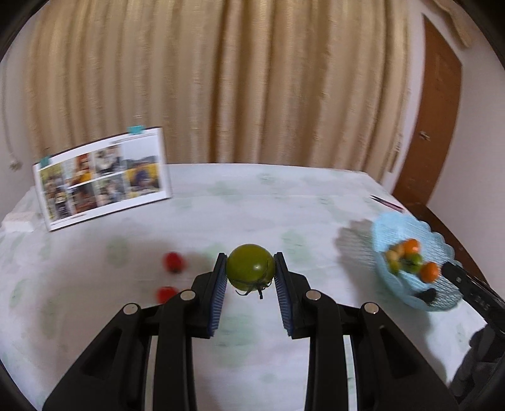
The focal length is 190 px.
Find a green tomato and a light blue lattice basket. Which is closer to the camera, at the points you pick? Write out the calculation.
Green tomato: at (249, 264), depth ≈ 10.3 cm
Light blue lattice basket: at (395, 227), depth ≈ 29.2 cm
Depths: 10.3 < 29.2
Closer: green tomato
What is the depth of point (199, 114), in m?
0.68
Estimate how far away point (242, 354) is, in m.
0.16
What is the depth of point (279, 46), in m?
0.55
